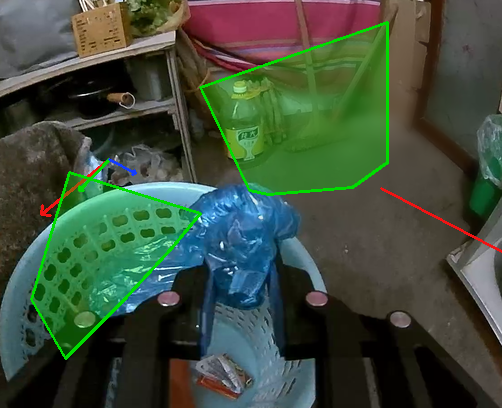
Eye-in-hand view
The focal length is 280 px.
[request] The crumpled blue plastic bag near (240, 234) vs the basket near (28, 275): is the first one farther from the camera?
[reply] nope
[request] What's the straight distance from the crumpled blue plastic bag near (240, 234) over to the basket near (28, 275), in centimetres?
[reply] 20.8 centimetres
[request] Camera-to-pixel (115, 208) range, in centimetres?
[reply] 24.7 centimetres
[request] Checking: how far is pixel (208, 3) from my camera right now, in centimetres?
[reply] 86.5 centimetres
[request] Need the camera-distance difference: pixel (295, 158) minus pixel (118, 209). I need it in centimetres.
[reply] 88.6 centimetres
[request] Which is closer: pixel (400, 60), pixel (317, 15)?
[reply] pixel (317, 15)
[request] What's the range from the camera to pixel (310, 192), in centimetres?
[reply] 99.4 centimetres
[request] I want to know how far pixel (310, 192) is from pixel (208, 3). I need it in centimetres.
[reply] 83.6 centimetres
